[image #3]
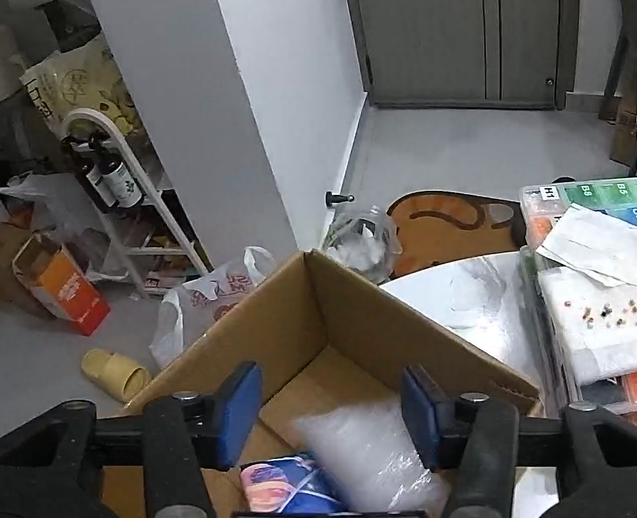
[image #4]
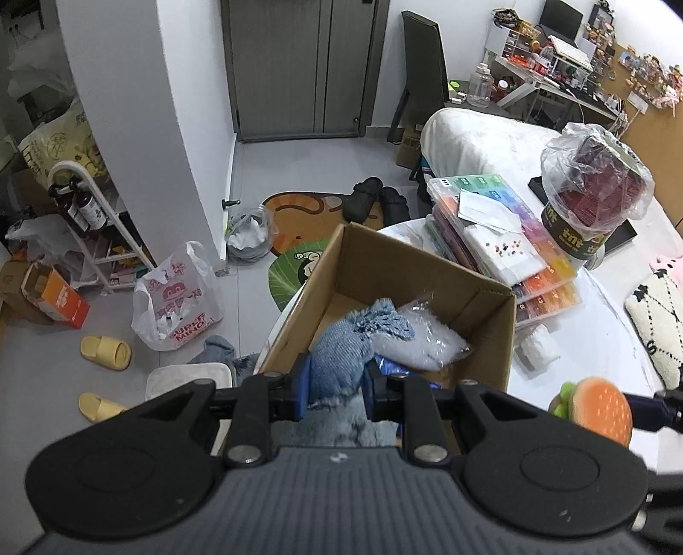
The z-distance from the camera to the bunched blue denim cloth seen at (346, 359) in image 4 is 13.6 cm.
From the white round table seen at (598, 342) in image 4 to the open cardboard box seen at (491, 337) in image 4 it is 24.8 cm.
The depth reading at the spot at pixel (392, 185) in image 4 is 152.9 cm.
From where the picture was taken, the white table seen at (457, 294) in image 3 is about 37.0 cm away.
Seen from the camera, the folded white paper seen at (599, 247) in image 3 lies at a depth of 28.6 cm.
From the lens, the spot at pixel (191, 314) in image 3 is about 105.5 cm away.
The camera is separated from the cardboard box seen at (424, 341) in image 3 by 24.9 cm.
